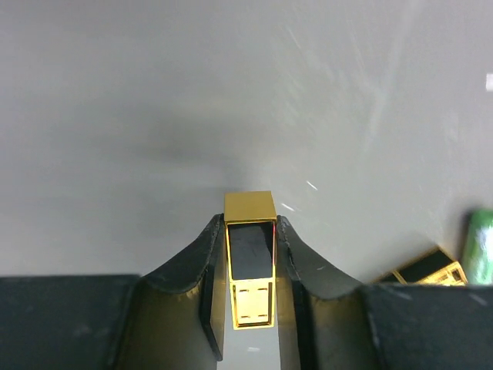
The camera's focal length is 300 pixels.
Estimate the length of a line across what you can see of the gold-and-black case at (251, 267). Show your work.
Physical size ≈ 7.2 cm
Opposite edges: (249, 191), (254, 328)
Size in the image = √((254 - 249)² + (328 - 191)²) = 137 px
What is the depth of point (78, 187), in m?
0.188
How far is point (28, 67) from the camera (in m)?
0.162
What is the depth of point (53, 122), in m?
0.173
